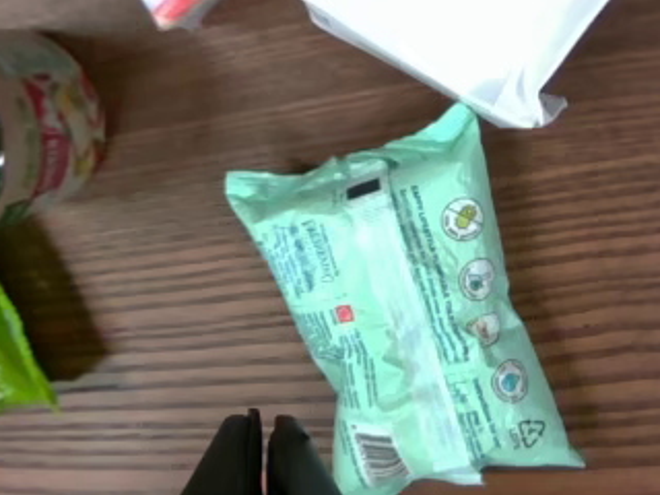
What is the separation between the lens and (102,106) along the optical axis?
9.39 inches

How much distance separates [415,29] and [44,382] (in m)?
0.199

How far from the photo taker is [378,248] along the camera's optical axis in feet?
0.662

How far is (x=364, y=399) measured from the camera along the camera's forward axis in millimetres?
219

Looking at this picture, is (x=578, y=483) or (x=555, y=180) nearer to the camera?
(x=555, y=180)

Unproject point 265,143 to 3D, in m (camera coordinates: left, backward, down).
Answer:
(0.023, -0.230, -0.036)

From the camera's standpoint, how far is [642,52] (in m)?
0.199

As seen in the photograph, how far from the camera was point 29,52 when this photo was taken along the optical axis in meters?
0.206

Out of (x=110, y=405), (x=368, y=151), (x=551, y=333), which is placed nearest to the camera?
(x=368, y=151)

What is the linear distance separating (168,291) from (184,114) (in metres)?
0.070

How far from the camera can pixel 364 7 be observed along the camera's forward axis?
18.1cm

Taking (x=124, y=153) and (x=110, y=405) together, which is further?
(x=110, y=405)

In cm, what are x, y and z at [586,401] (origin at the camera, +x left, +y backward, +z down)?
(-8.4, -23.5, 5.0)

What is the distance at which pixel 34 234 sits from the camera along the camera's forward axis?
0.262 m

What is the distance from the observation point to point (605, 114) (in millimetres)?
206

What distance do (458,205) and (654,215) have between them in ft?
0.205

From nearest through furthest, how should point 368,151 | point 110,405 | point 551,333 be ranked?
point 368,151
point 551,333
point 110,405

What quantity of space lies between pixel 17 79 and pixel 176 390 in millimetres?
138

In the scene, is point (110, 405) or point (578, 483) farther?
point (110, 405)

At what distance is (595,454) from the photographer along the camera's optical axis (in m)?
0.240

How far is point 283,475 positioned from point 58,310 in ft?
0.733

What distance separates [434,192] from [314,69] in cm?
6.0

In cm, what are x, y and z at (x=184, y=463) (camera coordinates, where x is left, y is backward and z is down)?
(6.1, -28.1, 9.0)
